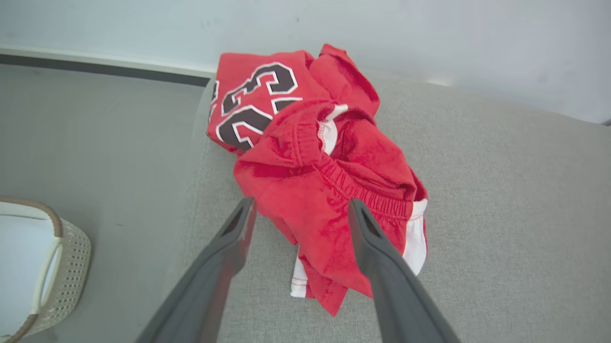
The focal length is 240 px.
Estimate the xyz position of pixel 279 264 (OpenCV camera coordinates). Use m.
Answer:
(-0.024, 0.069, 0.215)

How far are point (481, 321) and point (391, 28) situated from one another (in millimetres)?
500

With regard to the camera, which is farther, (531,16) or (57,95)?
(57,95)

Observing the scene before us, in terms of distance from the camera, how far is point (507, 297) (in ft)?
0.885

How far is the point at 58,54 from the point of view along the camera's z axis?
56.6cm

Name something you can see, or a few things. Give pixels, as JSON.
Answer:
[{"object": "basket", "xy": [71, 257]}]

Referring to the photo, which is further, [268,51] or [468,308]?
[268,51]

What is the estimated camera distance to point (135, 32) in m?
0.504

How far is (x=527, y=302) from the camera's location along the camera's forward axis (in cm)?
27.0

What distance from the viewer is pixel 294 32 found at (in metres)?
0.472

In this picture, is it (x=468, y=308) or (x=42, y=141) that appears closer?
(x=468, y=308)

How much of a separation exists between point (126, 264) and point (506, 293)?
62.9 cm

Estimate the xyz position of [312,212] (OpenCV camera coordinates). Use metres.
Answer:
(0.006, 0.018, 0.177)

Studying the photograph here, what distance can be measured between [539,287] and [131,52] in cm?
89.4

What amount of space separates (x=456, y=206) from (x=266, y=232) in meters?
0.247

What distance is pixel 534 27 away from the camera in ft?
1.311

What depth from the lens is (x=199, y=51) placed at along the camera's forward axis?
1.740ft

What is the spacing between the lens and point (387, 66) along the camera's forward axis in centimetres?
51.2
